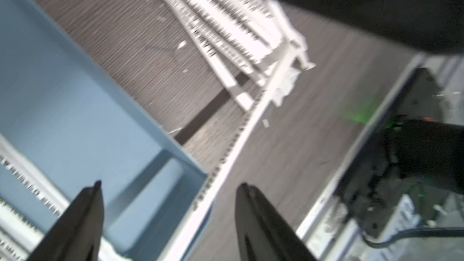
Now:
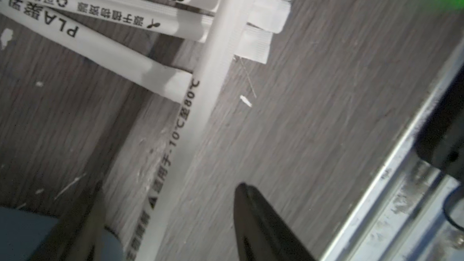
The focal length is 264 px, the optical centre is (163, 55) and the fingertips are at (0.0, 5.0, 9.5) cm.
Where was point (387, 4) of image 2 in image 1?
[329, 104]
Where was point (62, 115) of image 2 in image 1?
[188, 91]
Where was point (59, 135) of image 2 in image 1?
[182, 100]
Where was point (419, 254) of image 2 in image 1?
out of view
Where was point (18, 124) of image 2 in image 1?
[168, 85]
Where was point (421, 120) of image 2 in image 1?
[340, 173]
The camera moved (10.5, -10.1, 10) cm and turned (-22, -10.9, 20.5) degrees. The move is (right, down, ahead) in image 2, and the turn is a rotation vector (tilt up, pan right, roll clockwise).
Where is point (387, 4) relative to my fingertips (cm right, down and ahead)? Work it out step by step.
Match in image 1: (329, 104)
Lens distortion: small, but non-square pixels can throw off triangulation
Estimated depth ≈ 13.2 cm
Right of the camera = (x - centre x) · depth / focal length = (387 - 163) · 13.2 / 264 = 11.2 cm
Down from the camera = (y - centre y) · depth / focal length = (4 - 55) · 13.2 / 264 = -2.5 cm
Offset = (right, down, depth) - fingertips = (11.2, -2.5, 13.2) - (0.0, 5.0, 9.5) = (11.2, -7.5, 3.7) cm
Between the fingers? no
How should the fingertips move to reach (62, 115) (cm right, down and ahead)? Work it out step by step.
Match in image 1: (188, 91)
Lens distortion: small
Corrected for the turn = (188, 91) rotated by (22, 10.9, -20.5) degrees = (234, -32)
Parallax in x = 234 - 62 = 172 px
Pixels from centre = 234 - 163 = 71 px
Depth = (focal length · move right - pixels from centre · move ahead) / parallax = (264 · 10.5 - 71 · 10) / 172 = (2772 - 710) / 172 = 2062 / 172 = 12.0 cm
Right of the camera = (x - centre x) · depth / focal length = (62 - 163) · 12.0 / 264 = -4.6 cm
Down from the camera = (y - centre y) · depth / focal length = (115 - 55) · 12.0 / 264 = 2.7 cm
Offset = (right, down, depth) - fingertips = (-4.6, 2.7, 12.0) - (0.0, 5.0, 9.5) = (-4.6, -2.3, 2.5) cm
Between the fingers? no
